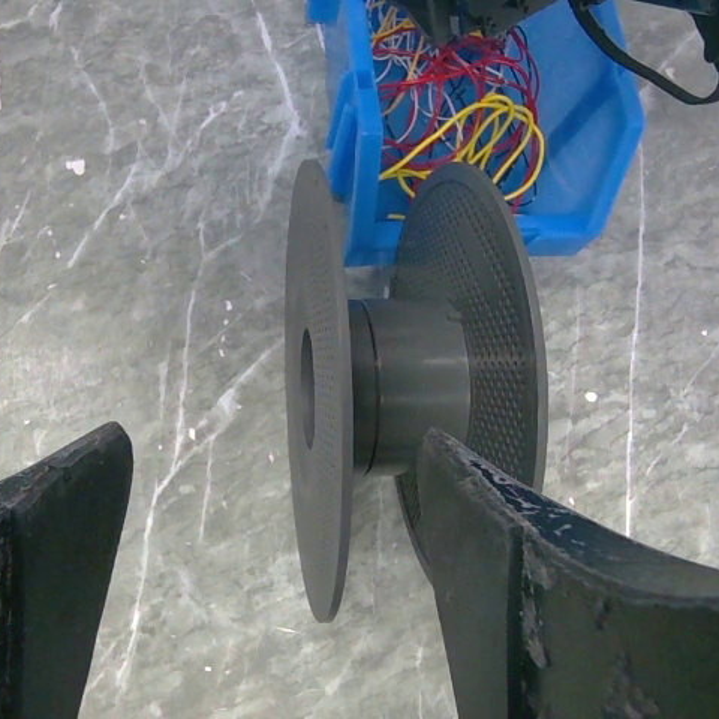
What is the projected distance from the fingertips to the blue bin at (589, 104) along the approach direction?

In the gripper's forward direction, the gap from the tips to the blue bin at (589, 104) measures 265 millimeters.

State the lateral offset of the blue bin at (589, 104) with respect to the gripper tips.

The arm's lateral step to align the jaws with the blue bin at (589, 104) is 168 millimeters to the right.

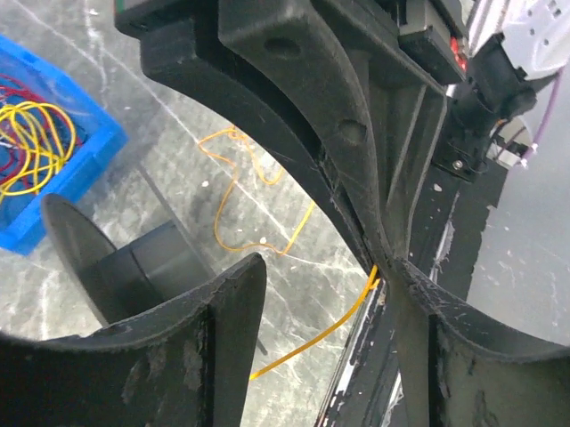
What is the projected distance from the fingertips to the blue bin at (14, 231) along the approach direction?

In the gripper's forward direction, the gap from the tips to the blue bin at (14, 231) measures 120 millimeters.

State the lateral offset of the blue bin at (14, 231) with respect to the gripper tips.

The arm's lateral step to align the jaws with the blue bin at (14, 231) is 289 millimeters to the left.

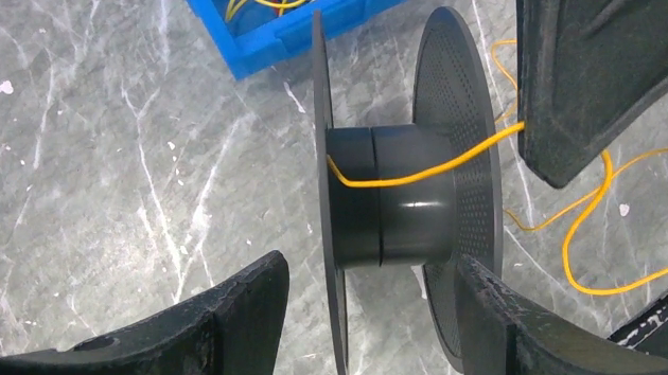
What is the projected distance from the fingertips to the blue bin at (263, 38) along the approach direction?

In the gripper's forward direction, the gap from the tips to the blue bin at (263, 38) measures 210 millimeters.

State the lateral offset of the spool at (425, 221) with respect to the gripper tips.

The arm's lateral step to align the jaws with the spool at (425, 221) is 24 millimeters to the right.

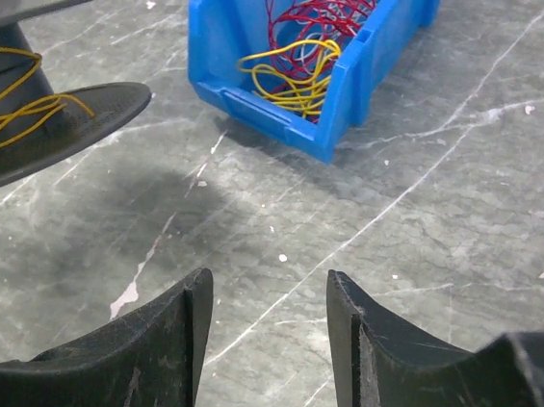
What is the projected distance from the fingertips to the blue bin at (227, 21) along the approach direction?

In the gripper's forward direction, the gap from the tips to the blue bin at (227, 21) measures 304 millimeters.

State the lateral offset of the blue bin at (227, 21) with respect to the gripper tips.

The arm's lateral step to align the jaws with the blue bin at (227, 21) is 47 millimeters to the left.

